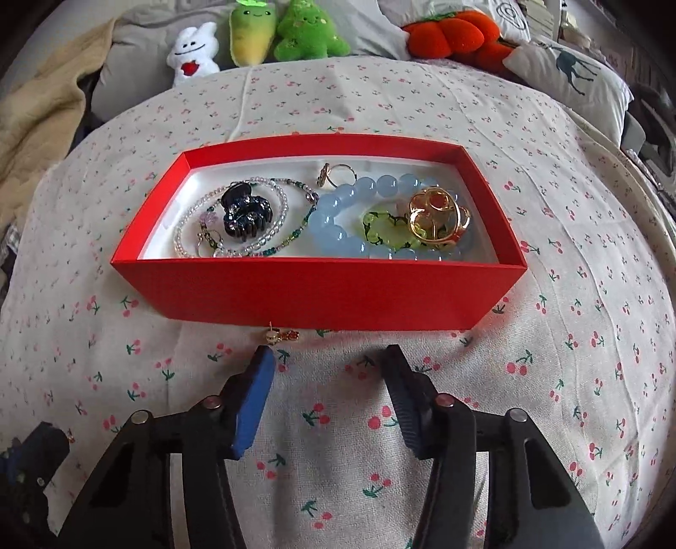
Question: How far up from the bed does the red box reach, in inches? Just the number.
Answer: 2.0

